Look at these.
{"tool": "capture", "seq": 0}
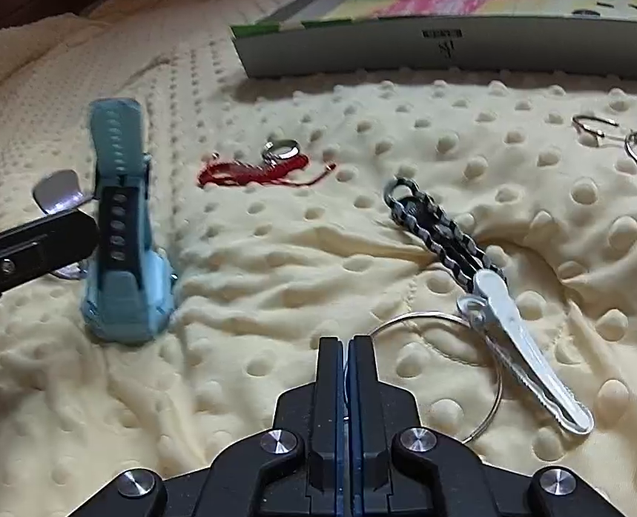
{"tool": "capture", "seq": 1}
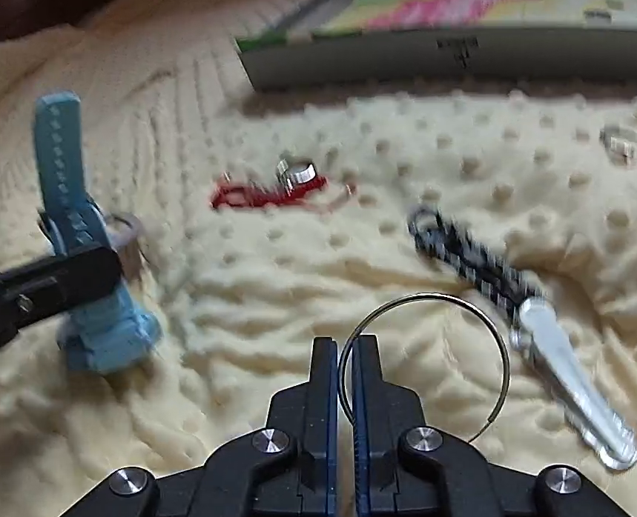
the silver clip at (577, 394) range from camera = 0.105 metres.
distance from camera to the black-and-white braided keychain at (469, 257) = 0.147 metres.
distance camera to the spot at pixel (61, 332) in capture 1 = 0.166 metres.
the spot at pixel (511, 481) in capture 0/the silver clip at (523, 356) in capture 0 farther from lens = The silver clip at (523, 356) in capture 0.
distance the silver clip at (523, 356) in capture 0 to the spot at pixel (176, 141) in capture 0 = 0.259 metres.
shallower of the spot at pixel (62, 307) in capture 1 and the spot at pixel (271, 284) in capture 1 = The spot at pixel (62, 307) in capture 1.
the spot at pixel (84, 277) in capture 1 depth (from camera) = 0.139 metres.
